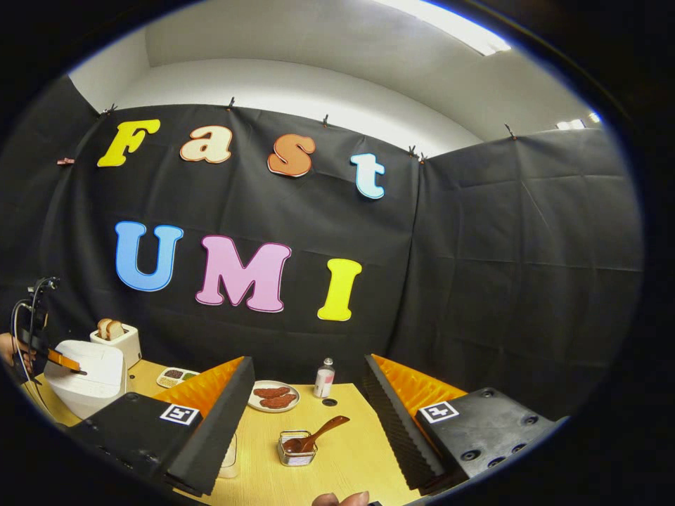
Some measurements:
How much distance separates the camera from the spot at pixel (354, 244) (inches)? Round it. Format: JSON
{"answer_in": 40}
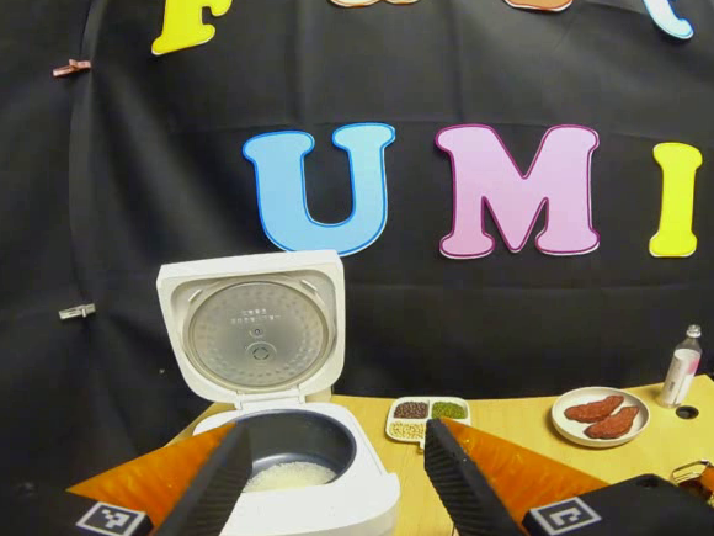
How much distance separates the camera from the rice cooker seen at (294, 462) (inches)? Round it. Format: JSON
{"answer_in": 21}
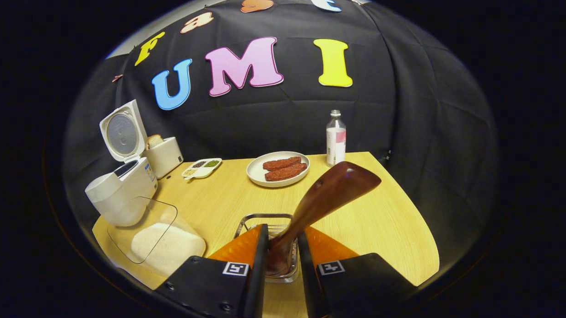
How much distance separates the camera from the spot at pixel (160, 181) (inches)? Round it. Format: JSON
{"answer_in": 19}
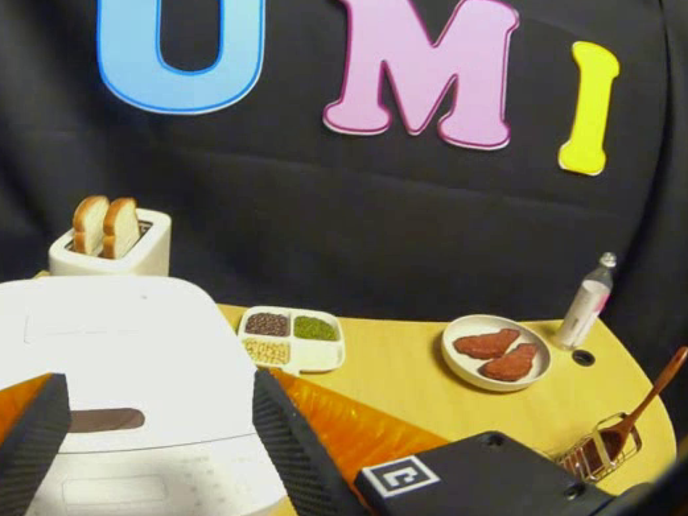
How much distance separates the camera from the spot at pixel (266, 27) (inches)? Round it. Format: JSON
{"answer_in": 22}
